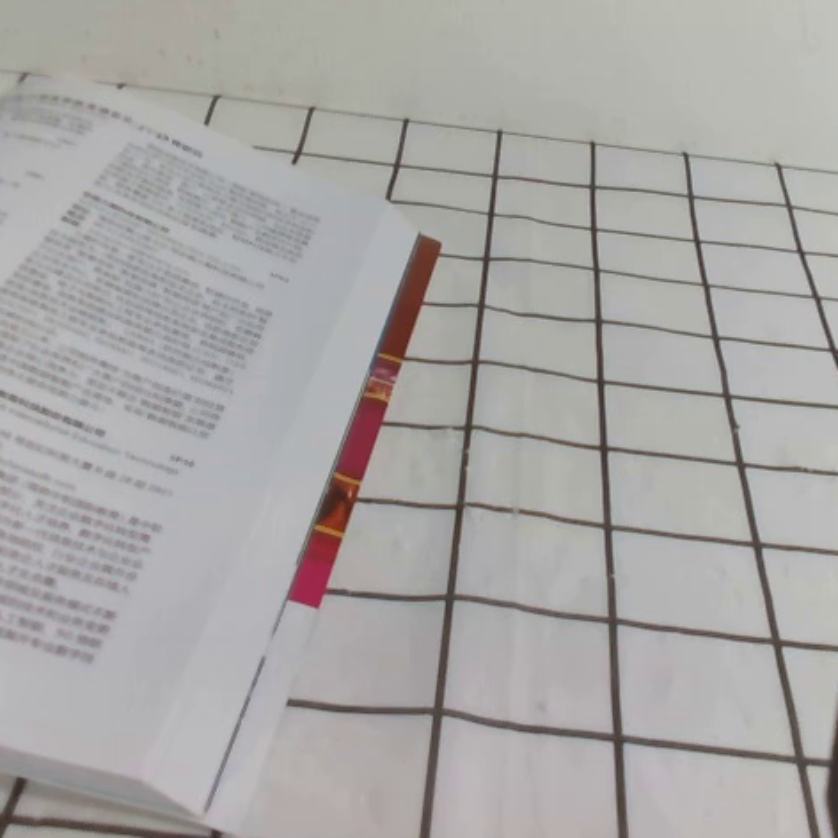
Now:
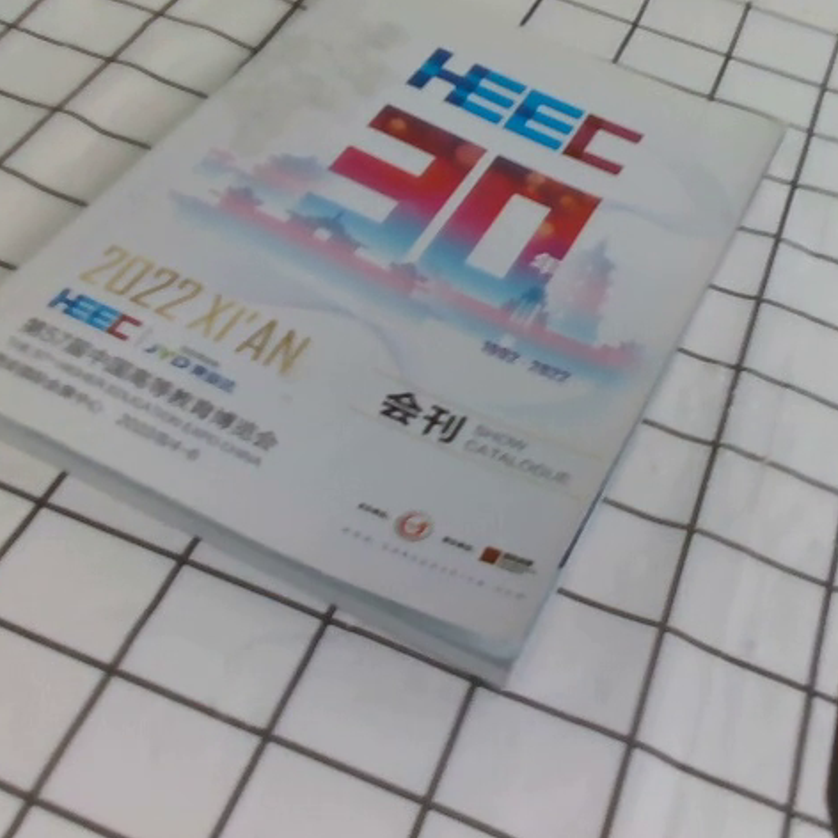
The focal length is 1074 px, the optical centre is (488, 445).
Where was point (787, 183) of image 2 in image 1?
[479, 259]
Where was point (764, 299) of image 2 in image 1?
[480, 361]
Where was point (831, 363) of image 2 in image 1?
[562, 406]
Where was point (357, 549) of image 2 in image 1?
[36, 714]
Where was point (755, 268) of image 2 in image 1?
[464, 336]
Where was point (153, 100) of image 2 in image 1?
out of view
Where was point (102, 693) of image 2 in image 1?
out of view
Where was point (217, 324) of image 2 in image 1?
out of view
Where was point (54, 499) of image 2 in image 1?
out of view
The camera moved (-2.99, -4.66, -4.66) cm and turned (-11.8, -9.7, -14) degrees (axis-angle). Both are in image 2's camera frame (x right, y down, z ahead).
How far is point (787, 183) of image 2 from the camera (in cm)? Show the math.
Match in image 1: (479, 259)
Lens distortion: small
Corrected for the turn = (479, 259) rotated by (11.8, 9.7, 14) degrees = (744, 43)
Parallax in y = 43 - 183 = -140 px
Pixels from centre = 43 - 445 = -402 px
Depth = (focal length * move down - pixels from centre * move ahead) / parallax = (1074 * (-4.66) - (-402) * (-4.66)) / (-140) = (-5004.84 - 1873.32) / (-140) = -6878.16 / (-140) = 49.1 cm
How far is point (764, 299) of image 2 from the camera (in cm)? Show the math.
Match in image 1: (480, 361)
Lens distortion: small
Corrected for the turn = (480, 361) rotated by (11.8, 9.7, 14) degrees = (715, 154)
Parallax in y = 154 - 299 = -145 px
Pixels from centre = 154 - 445 = -291 px
Depth = (focal length * move down - pixels from centre * move ahead) / parallax = (1074 * (-4.66) - (-291) * (-4.66)) / (-145) = (-5004.84 - 1356.06) / (-145) = -6360.9 / (-145) = 43.9 cm
